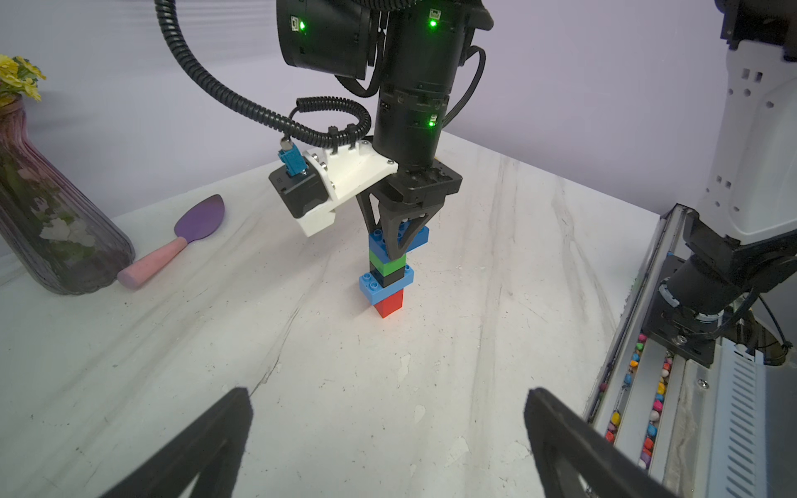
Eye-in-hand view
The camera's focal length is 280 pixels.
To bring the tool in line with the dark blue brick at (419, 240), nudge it right.
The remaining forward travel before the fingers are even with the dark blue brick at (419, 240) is 22.8cm.
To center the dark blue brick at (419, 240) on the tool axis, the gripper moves 3.0cm to the right and 5.2cm down.
